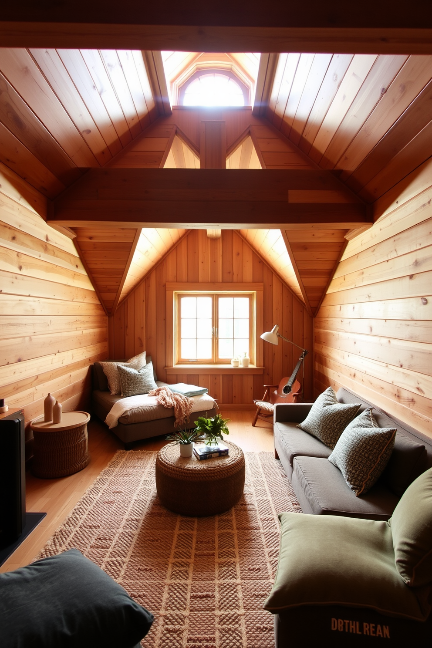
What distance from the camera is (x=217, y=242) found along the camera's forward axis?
4.95 meters

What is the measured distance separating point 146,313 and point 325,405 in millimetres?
3049

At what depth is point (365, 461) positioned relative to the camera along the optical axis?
6.39ft

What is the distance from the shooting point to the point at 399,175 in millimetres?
2328

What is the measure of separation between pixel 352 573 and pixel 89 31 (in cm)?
233

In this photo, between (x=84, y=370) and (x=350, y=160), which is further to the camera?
(x=84, y=370)

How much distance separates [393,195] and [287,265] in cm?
176

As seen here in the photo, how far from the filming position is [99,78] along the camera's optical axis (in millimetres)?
2355

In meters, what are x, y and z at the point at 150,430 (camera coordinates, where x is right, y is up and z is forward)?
(-0.71, -1.15, 3.59)

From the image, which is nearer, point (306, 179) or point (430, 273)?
point (430, 273)

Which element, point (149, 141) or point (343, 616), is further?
point (149, 141)

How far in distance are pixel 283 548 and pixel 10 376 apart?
2.26 meters

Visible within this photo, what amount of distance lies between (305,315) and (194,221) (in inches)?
105

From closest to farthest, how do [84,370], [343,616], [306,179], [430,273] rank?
[343,616], [430,273], [306,179], [84,370]

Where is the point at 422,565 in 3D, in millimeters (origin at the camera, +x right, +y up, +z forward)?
(756, -885, 1219)

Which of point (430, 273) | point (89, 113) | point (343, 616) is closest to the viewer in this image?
point (343, 616)

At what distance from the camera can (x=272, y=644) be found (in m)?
1.43

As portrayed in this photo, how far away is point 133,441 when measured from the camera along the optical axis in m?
3.59

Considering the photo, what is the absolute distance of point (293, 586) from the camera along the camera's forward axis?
47.8 inches

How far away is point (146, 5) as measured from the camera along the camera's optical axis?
1.31 meters

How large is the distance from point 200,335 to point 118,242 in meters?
1.99

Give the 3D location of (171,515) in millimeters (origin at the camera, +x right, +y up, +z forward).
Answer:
(-309, -1339, 2330)

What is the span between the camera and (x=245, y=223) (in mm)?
2928
